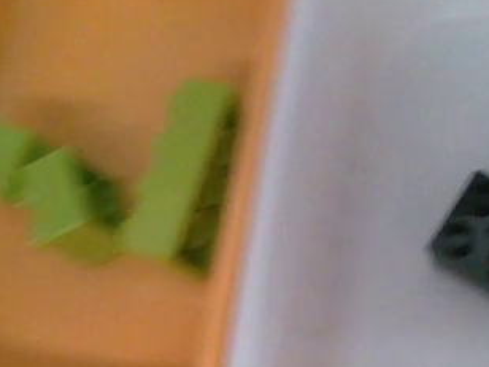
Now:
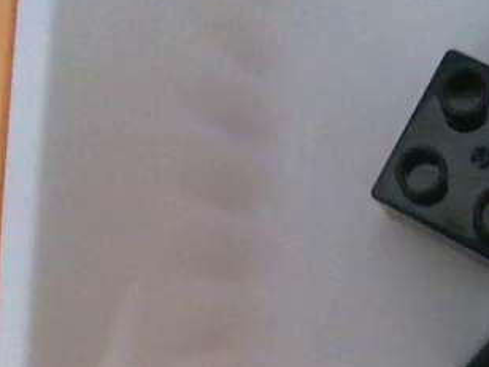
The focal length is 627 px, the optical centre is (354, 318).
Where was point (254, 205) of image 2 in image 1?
[351, 253]
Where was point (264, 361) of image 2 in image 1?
[350, 350]
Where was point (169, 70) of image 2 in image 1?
[321, 171]
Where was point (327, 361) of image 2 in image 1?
[391, 352]
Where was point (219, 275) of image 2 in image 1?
[329, 292]
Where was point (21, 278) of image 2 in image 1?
[261, 268]
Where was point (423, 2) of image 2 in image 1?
[460, 140]
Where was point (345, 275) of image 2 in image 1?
[405, 299]
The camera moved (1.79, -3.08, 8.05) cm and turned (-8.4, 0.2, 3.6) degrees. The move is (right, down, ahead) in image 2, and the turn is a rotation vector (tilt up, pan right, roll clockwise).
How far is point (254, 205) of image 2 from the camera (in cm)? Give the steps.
In image 1: (351, 253)
Lens distortion: small
Without the rotation = (351, 253) rotated by (8.4, -0.2, -3.6) degrees = (342, 158)
Disparity in x = 342 - 254 = 88 px
Pixels from centre = 342 - 354 = -12 px
Depth = (focal length · move right - pixels from centre · move ahead) / disparity = (627 · 1.79 - (-12) · 8.05) / 88 = (1122.33 - (-96.6)) / 88 = 1218.93 / 88 = 13.9 cm
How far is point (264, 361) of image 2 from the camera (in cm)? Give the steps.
In image 1: (350, 350)
Lens distortion: small
Without the rotation = (350, 350) rotated by (8.4, -0.2, -3.6) degrees = (347, 258)
Disparity in y = 258 - 361 = -103 px
Pixels from centre = 258 - 318 = -60 px
Depth = (focal length · move down - pixels from centre · move ahead) / disparity = (627 · (-3.08) - (-60) · 8.05) / (-103) = (-1931.16 - (-483)) / (-103) = -1448.16 / (-103) = 14.1 cm
